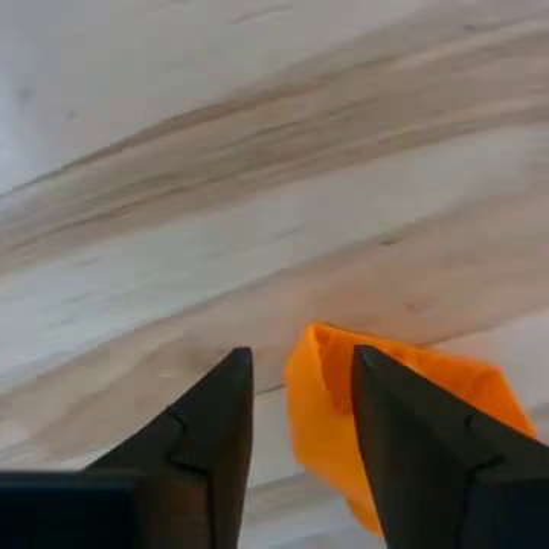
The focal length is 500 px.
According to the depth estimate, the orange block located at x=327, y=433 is 12.0 centimetres from the camera.
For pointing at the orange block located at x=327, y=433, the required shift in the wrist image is down.
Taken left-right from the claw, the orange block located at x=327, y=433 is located 0.6 centimetres to the right.
